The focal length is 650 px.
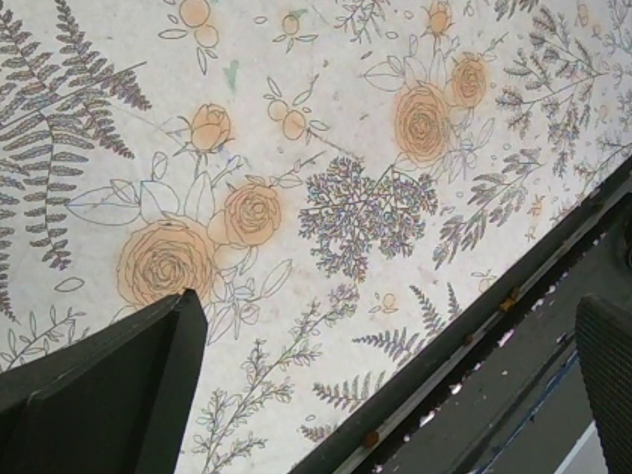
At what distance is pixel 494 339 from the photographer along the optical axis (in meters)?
0.380

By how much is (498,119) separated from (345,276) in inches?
5.31

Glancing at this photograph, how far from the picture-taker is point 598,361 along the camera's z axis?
0.126 metres

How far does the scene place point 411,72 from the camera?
317 mm

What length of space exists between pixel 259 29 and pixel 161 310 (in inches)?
6.59

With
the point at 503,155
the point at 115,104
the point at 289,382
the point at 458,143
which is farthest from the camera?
the point at 503,155

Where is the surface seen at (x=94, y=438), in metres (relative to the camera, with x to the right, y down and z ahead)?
(-0.033, 0.030, 0.101)

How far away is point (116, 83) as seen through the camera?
0.779 ft

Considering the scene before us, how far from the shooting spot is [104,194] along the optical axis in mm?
240

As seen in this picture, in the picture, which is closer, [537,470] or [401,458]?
[401,458]

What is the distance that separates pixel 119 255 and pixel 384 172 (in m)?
0.130

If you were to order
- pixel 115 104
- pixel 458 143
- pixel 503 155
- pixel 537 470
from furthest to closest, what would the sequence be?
pixel 537 470 > pixel 503 155 > pixel 458 143 > pixel 115 104

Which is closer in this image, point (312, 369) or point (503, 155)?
point (312, 369)

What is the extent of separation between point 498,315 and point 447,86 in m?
0.144

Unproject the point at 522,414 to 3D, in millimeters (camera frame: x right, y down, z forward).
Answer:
(132, 113, 402)

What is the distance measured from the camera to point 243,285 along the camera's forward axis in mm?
276

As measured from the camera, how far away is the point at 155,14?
24.2 cm

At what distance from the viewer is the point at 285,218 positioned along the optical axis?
0.284m

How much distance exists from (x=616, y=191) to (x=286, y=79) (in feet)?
0.945

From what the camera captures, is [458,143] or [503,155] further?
[503,155]

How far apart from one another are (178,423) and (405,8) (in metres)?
0.238

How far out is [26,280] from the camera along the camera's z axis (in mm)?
229

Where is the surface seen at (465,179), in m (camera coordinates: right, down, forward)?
(0.083, -0.032, 0.348)
